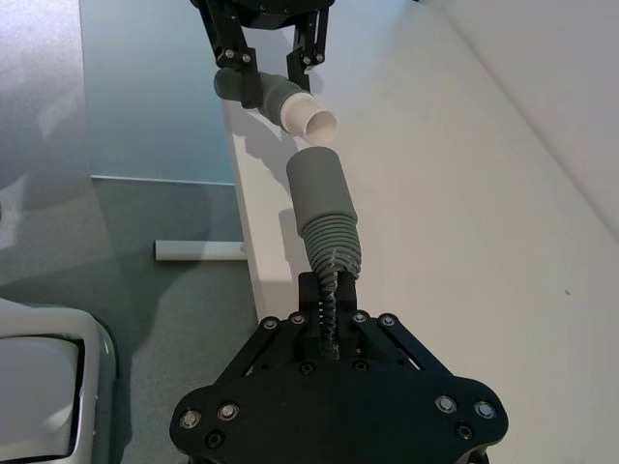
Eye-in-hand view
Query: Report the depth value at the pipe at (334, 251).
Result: 171 mm.
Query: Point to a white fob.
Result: Not in frame.
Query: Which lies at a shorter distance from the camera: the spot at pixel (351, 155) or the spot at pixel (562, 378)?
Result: The spot at pixel (562, 378).
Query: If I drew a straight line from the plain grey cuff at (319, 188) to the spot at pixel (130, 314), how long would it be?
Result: 1137 mm.
